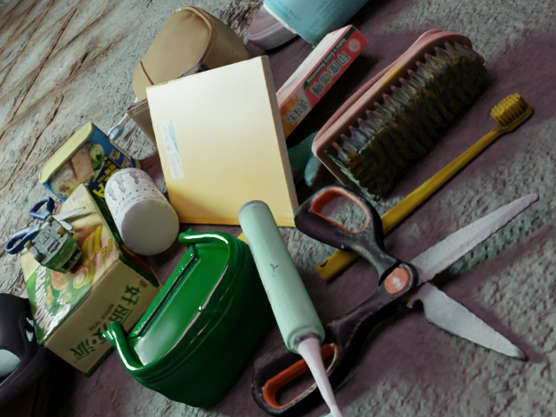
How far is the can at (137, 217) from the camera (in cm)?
84.9
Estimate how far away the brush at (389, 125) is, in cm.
62.3
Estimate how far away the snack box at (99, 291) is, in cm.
85.6
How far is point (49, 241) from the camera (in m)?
0.792
